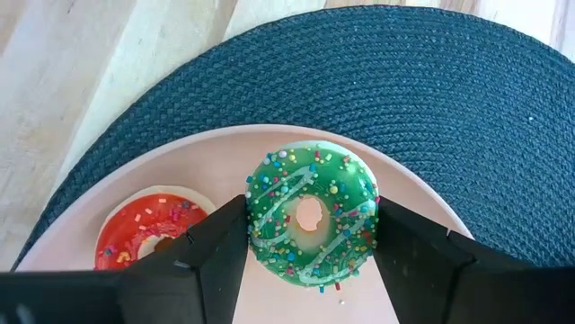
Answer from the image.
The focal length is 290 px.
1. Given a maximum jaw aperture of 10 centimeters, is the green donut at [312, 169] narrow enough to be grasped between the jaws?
yes
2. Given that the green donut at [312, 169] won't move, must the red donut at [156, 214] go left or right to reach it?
right
